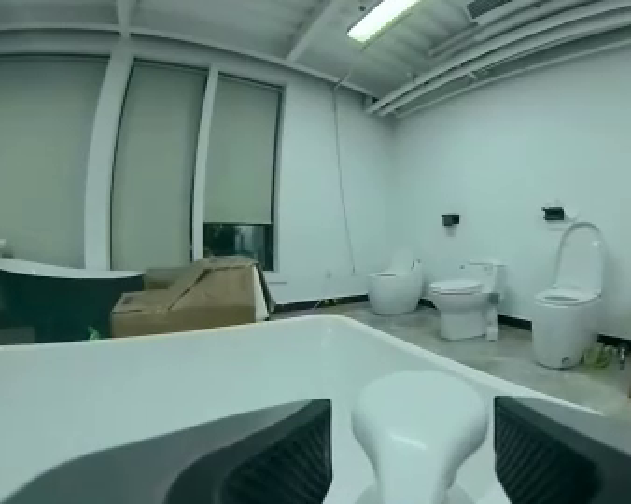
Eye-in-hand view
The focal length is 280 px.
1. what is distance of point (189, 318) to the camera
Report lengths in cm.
146.8 cm.
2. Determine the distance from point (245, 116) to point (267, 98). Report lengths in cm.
Roughly 35.8 cm.
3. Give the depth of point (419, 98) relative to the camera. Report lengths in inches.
Maybe 124.6 in.
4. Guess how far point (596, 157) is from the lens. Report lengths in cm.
I'd say 141.5 cm.
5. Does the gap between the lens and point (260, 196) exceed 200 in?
nope
